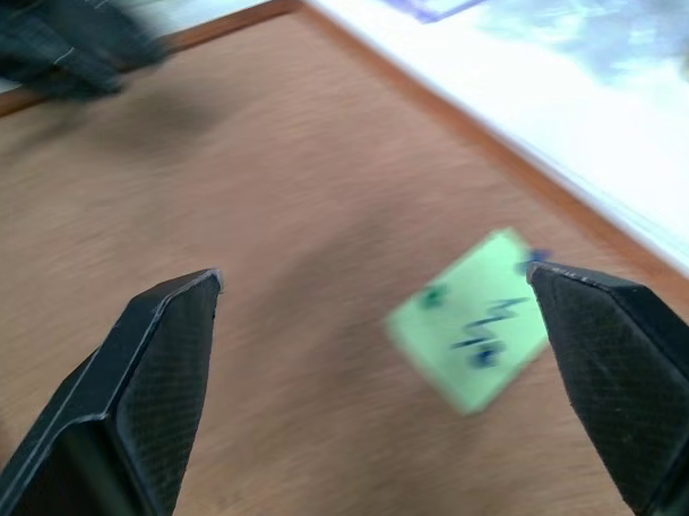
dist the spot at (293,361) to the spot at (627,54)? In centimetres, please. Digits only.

35.6

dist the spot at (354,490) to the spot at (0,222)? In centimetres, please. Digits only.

20.6

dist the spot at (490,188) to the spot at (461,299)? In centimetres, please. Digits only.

7.6

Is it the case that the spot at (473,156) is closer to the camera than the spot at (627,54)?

yes

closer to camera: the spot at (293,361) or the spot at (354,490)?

spot at (354,490)

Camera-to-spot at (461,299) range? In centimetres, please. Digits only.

20.9

